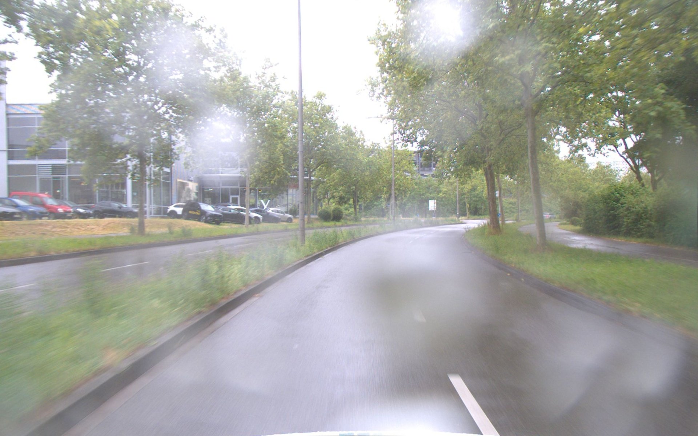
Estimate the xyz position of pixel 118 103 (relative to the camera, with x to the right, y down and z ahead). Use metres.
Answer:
(-10.27, -4.60, 25.54)

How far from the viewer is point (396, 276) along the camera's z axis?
1496cm

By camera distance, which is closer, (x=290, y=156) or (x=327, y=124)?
(x=290, y=156)

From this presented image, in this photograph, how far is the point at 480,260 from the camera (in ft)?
66.1

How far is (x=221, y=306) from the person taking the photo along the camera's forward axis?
8875mm

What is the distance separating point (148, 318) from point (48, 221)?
101ft

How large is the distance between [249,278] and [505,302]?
4.80 metres

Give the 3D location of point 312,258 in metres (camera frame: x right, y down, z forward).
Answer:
(-1.37, 1.34, 18.87)

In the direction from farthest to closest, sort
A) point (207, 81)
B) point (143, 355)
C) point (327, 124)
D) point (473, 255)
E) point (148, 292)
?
point (327, 124) → point (207, 81) → point (473, 255) → point (148, 292) → point (143, 355)

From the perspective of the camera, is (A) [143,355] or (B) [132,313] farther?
(B) [132,313]

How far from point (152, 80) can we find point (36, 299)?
22.8 metres

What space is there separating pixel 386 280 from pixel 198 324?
6.93 metres

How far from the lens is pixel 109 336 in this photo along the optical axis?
587 cm

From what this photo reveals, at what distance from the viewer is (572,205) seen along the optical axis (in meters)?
64.7

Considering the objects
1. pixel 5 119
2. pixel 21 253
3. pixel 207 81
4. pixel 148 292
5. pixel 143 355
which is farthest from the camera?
pixel 5 119

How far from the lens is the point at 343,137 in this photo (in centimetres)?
5945

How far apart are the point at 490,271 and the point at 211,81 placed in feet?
61.9

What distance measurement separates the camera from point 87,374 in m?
4.73

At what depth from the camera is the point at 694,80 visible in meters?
20.5

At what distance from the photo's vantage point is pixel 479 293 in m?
11.7

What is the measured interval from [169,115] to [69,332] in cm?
2875

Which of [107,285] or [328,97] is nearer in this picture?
[107,285]

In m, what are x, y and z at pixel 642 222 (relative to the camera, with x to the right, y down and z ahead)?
(14.98, 0.41, 30.59)
